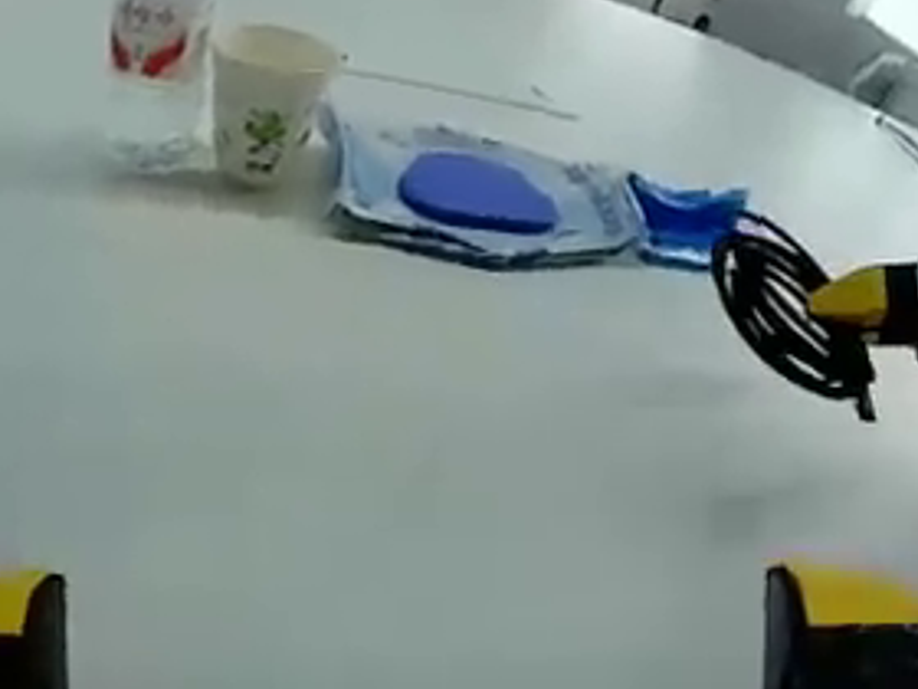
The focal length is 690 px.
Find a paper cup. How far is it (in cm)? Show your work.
Position in the image: (267, 100)
Edge pixels: (214, 104), (319, 104)
Span in the image = 319 - 214 = 105 px
Physical span ≈ 5.9 cm
Depth = focal length · physical span / span in the image = 690 · 5.9 / 105 = 38.8 cm
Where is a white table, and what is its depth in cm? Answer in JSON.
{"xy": [165, 444], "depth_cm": 25.2}
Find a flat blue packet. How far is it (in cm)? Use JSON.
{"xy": [477, 195], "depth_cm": 44.2}
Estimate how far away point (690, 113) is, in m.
0.784
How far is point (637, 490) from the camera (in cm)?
30.2
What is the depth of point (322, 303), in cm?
34.2
